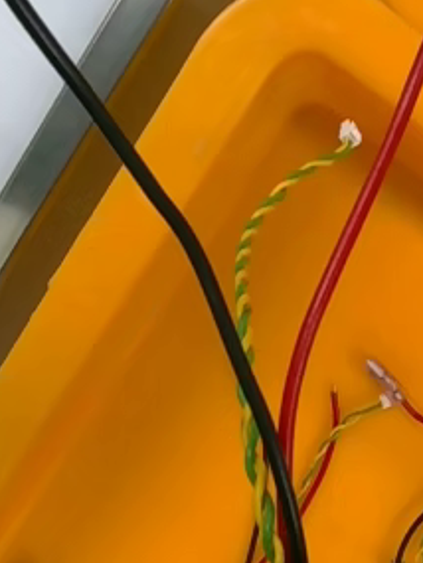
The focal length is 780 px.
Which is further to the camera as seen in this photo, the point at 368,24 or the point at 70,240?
the point at 70,240

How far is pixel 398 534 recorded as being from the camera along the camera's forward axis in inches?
9.86

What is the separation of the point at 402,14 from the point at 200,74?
0.045 meters

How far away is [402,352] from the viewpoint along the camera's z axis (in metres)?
0.243

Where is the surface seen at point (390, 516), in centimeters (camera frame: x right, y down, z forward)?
(6.0, 7.9, 25.0)

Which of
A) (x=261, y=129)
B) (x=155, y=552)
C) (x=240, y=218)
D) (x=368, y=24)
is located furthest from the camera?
(x=155, y=552)

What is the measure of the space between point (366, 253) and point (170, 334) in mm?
67

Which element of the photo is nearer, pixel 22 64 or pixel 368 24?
pixel 368 24

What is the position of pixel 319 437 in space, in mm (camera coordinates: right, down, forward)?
(35, 51, 250)

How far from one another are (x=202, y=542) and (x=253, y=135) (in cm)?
14.5

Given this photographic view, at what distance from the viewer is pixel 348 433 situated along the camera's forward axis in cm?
24.8

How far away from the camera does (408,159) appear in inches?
8.48

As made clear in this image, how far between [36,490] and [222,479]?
6.4 centimetres

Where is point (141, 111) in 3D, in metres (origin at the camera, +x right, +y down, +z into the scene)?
(-0.021, -0.051, 0.248)

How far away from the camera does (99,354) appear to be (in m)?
0.196

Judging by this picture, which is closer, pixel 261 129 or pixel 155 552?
pixel 261 129

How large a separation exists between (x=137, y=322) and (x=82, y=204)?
4.1 cm

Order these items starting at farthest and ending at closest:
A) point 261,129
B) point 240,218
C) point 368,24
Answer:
point 240,218 > point 261,129 > point 368,24

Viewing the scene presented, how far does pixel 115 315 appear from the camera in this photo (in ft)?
0.619

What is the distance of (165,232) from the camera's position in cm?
18.3

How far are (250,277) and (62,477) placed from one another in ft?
0.310

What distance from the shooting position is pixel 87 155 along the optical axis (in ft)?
0.824

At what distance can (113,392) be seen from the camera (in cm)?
26.0
